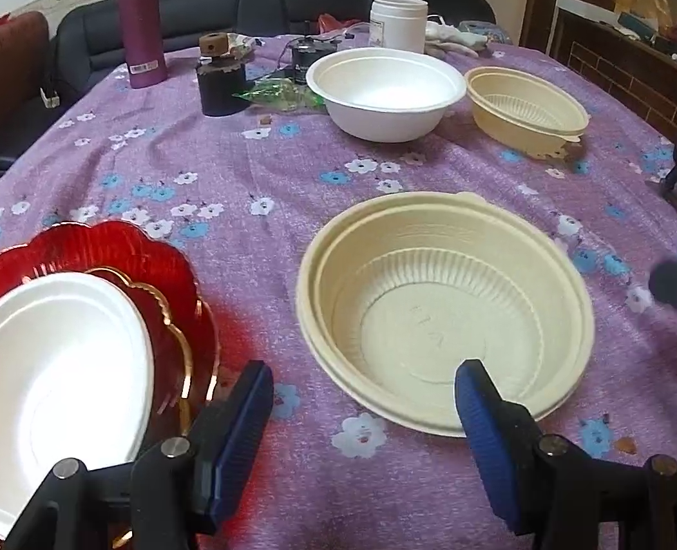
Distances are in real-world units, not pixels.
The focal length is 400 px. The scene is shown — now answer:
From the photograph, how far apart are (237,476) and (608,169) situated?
1.381 ft

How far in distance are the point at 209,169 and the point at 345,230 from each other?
0.186 m

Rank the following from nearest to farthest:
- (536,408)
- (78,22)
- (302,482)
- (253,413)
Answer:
1. (253,413)
2. (536,408)
3. (302,482)
4. (78,22)

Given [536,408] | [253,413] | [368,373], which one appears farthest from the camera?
[368,373]

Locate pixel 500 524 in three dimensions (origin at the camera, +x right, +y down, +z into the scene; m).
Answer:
(0.069, 0.112, 0.139)

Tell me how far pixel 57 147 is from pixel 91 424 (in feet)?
1.201

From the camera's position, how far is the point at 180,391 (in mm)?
149

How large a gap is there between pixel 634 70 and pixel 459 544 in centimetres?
132.7

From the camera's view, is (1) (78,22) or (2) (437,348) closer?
(2) (437,348)

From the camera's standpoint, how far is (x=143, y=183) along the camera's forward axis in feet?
1.046

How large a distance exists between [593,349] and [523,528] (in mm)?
187

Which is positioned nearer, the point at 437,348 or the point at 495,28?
the point at 437,348

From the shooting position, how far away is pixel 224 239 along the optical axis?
0.269 meters

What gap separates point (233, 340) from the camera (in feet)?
0.697

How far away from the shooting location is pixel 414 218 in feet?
0.704

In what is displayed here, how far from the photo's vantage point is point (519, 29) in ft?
5.037

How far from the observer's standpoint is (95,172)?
12.97 inches

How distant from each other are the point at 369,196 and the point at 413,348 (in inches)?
5.71

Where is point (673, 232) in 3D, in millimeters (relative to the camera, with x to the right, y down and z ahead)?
(306, -37, 265)

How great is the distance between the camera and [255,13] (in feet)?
4.021

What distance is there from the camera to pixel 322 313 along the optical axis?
6.92 inches

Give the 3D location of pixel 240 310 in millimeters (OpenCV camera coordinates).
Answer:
(-58, 21, 228)

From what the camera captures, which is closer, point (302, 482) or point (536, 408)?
point (536, 408)
